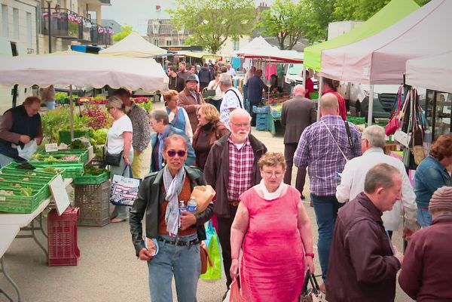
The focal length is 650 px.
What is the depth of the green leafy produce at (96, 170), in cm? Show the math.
Edges: (84, 169), (107, 170)
Physical span ≈ 35.1 cm
Span in the image = √((107 - 84)² + (170 - 169)²) = 23 px
Distance from the camera = focal length × physical span / span in the image = 650 × 35.1 / 23 = 992.0 cm
